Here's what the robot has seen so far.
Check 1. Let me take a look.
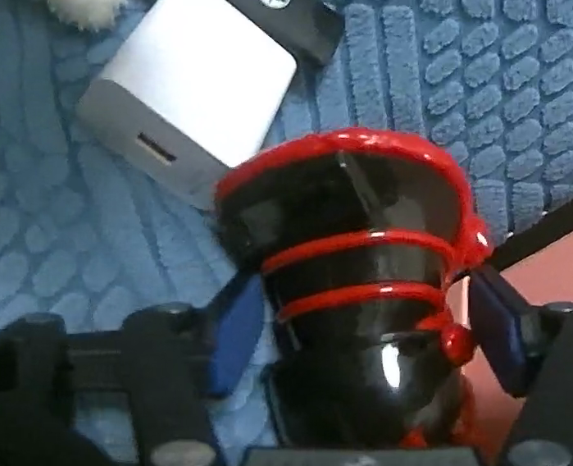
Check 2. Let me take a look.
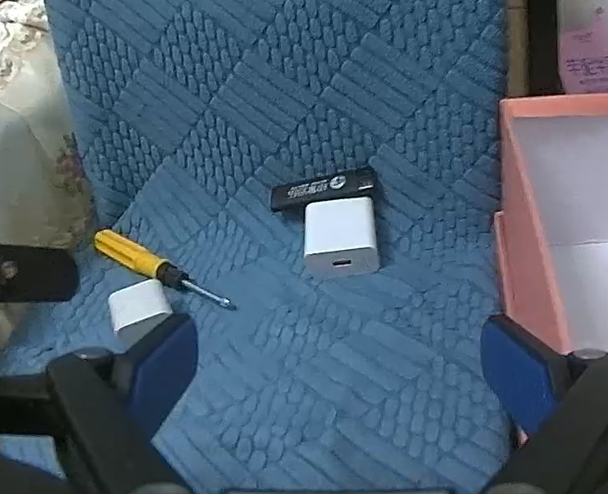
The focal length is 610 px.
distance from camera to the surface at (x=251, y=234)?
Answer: 17.9 inches
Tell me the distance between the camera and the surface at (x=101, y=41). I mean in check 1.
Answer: 6.9 inches
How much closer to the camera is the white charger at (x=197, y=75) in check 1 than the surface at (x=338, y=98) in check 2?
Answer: 9.2 inches
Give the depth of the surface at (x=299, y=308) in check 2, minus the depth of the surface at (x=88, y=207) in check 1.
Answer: 9.5 inches
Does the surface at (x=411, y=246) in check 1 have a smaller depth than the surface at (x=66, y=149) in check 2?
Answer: yes
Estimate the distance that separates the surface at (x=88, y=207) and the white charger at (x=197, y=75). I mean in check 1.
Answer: 1.9 inches
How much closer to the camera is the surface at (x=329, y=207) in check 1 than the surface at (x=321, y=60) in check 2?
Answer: 10.5 inches
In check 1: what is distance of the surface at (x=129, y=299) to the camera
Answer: 5.6 inches
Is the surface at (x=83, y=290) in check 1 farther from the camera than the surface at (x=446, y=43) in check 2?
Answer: no
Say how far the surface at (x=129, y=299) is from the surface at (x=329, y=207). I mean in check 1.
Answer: 2.2 inches
